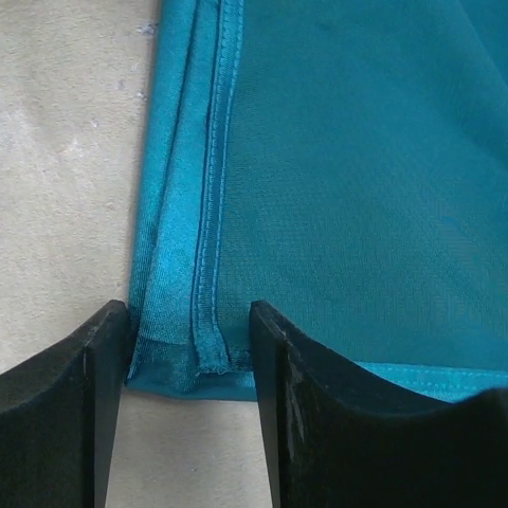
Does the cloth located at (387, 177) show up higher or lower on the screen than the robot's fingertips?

Higher.

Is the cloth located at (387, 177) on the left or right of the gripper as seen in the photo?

Right.

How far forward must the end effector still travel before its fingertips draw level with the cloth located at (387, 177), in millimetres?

Around 47 mm.

